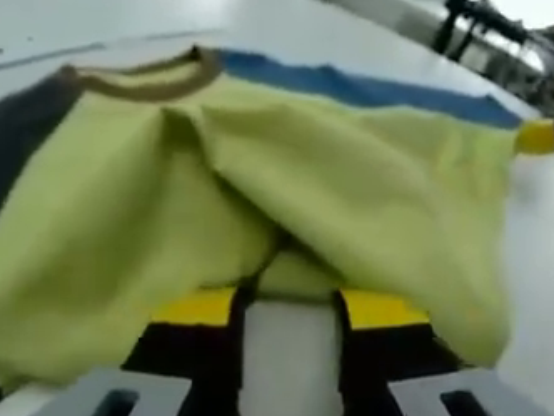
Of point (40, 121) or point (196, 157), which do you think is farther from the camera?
point (40, 121)

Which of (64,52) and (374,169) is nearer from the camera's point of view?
(374,169)

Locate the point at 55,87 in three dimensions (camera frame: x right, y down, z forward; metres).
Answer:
(-0.148, -0.072, 0.193)

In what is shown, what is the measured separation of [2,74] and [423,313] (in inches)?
11.93

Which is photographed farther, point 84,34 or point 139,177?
point 84,34

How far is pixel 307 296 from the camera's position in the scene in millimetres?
140

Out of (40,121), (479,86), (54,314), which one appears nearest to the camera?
(54,314)

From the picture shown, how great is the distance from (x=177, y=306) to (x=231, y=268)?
34 millimetres

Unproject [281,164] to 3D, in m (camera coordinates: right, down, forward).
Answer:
(0.002, -0.017, 0.135)

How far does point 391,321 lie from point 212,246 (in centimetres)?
6.9

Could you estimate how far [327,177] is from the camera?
5.45 inches

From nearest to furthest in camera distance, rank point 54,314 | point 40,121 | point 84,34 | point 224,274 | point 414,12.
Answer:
point 54,314, point 224,274, point 40,121, point 84,34, point 414,12

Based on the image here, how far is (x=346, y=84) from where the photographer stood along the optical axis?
1.097 ft

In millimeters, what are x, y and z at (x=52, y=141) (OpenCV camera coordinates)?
(-123, -31, 164)

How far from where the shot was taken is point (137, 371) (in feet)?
0.23

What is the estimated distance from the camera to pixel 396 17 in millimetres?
1934

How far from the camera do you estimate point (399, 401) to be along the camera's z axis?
62 mm

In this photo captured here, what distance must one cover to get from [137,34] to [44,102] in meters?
0.17

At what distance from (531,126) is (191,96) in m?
0.28

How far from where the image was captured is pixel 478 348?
0.421 ft

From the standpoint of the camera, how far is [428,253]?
133mm

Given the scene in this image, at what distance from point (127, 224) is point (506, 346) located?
7.08 inches

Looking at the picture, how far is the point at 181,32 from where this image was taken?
33.8 cm
